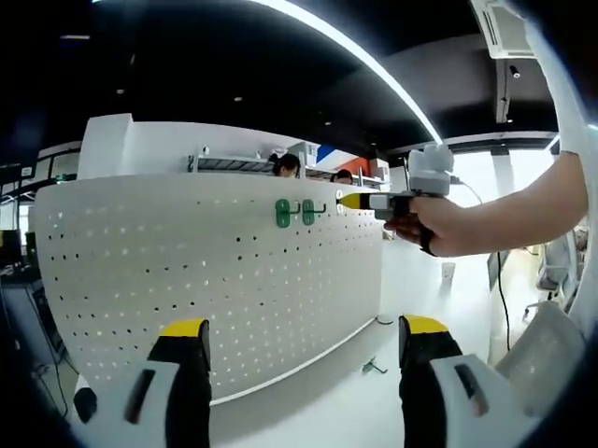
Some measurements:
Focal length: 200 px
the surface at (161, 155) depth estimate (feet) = 6.7
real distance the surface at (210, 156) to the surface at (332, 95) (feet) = 6.3
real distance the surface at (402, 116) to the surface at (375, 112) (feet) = 2.0
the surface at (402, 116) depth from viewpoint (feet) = 9.7
